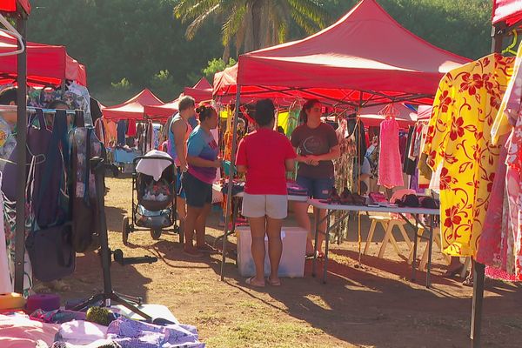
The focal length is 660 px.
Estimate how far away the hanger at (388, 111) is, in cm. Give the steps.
Endpoints: (377, 113), (397, 112)
Real size ~ 31.6 cm
Size in the image = sqrt((397 - 377)**2 + (113 - 112)**2) = 20 px
Distance = focal length * real size / size in the image = 660 * 31.6 / 20 = 1042.8 cm
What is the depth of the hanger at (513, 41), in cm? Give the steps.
Endpoints: (517, 30), (504, 54)
Real size ~ 17.3 cm
Size in the image = sqrt((517 - 504)**2 + (54 - 30)**2) = 27 px
Distance = focal length * real size / size in the image = 660 * 17.3 / 27 = 422.9 cm
